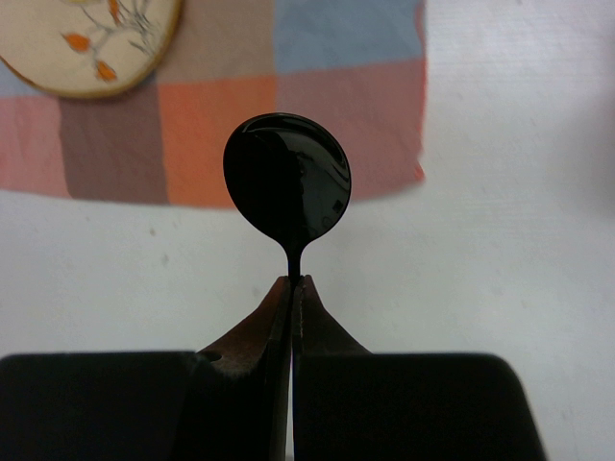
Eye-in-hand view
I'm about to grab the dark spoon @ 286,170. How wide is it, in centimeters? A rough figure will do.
about 4 centimeters
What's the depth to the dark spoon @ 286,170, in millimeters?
about 116 millimeters
